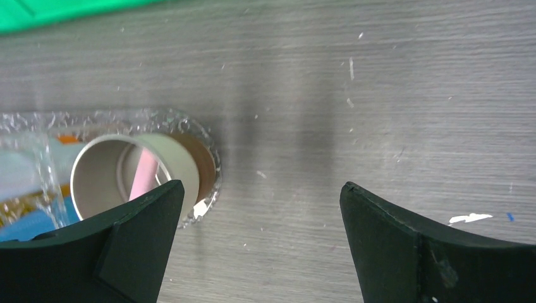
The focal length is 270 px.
[request] Sideways move to line up with the crinkly tray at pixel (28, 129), please. I need it in millimetres.
[reply] left: 247mm
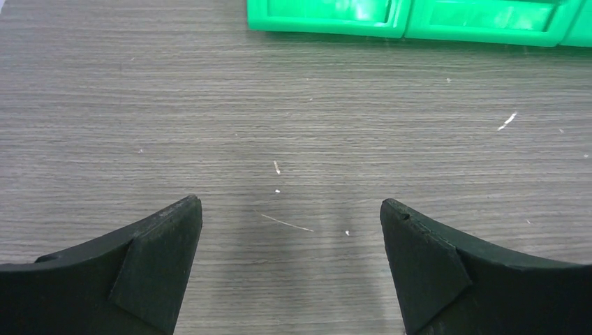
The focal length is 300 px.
[request] Sideways move to line up with the four-compartment green bin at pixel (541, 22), please. I need it in millimetres.
[reply] right: 188mm
